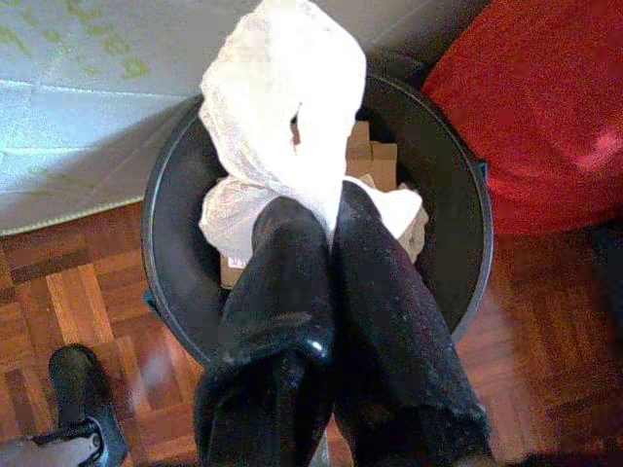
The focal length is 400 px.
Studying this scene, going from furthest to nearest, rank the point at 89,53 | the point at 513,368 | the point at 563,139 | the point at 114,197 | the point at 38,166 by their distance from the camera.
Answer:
the point at 513,368 → the point at 114,197 → the point at 38,166 → the point at 563,139 → the point at 89,53

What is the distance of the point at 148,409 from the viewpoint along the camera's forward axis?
60.7cm

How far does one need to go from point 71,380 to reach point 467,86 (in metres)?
0.64

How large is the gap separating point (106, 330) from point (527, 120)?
62.1 centimetres

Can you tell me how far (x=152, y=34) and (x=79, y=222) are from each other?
48.6cm

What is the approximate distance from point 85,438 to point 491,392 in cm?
61.8

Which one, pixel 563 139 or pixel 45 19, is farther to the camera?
pixel 563 139

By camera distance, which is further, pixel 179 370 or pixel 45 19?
pixel 179 370

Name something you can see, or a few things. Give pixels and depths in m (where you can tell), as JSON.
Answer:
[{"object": "white crumpled tissue", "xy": [282, 108]}, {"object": "black bin", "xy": [175, 195], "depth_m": 0.367}]

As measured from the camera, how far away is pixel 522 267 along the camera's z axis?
0.66 m

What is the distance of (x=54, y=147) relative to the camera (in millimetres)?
327

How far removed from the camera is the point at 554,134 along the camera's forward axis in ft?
0.86

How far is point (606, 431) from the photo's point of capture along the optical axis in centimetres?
65.1

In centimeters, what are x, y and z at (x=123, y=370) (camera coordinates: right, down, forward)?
(-28.7, 21.9, 60.9)

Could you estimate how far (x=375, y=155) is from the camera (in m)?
0.45

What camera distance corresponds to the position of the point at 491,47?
25.9 cm

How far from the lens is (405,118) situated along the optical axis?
1.210ft

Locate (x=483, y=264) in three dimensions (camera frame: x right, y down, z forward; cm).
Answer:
(15.4, 3.2, 34.7)
